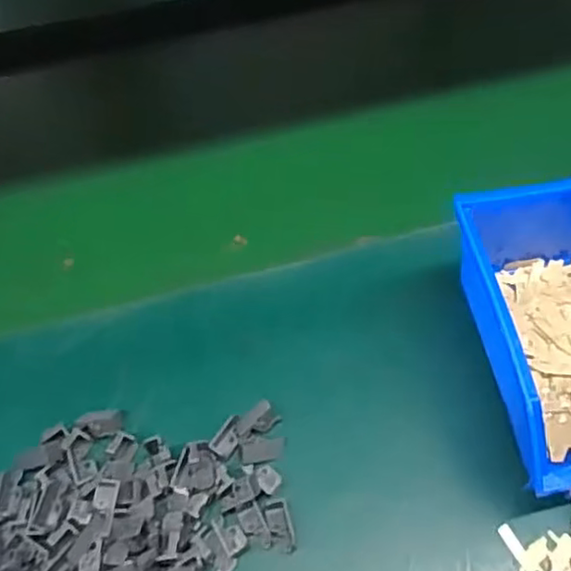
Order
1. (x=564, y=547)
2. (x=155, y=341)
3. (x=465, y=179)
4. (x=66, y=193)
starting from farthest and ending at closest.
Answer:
(x=465, y=179)
(x=66, y=193)
(x=155, y=341)
(x=564, y=547)

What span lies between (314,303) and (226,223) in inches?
6.76

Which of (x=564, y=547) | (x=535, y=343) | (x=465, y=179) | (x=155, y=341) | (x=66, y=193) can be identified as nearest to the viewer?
(x=564, y=547)

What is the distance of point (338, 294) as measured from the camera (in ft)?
1.24

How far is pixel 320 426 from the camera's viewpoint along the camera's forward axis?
334mm

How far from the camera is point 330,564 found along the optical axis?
11.83 inches

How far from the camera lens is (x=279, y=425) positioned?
1.094 feet

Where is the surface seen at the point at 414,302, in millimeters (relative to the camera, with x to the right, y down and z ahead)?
(76, 9, 362)

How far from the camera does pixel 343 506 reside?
1.027 ft

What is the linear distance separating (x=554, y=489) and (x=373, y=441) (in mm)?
91

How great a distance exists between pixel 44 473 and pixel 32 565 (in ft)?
0.13

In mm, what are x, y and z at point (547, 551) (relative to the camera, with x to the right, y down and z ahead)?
(120, 121, 290)

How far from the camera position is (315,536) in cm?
30.7

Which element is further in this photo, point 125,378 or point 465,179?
point 465,179

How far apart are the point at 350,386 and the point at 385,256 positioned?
0.09m

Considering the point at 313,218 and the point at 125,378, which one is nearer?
the point at 125,378

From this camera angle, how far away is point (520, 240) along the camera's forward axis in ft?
1.18

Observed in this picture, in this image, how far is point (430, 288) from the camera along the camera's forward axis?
362mm

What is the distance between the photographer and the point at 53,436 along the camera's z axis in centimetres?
33.5

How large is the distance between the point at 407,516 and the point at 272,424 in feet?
0.26

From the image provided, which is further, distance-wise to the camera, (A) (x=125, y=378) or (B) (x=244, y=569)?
(A) (x=125, y=378)

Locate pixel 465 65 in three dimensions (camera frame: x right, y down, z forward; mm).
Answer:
(285, -348, 938)

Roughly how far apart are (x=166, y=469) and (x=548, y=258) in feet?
0.80
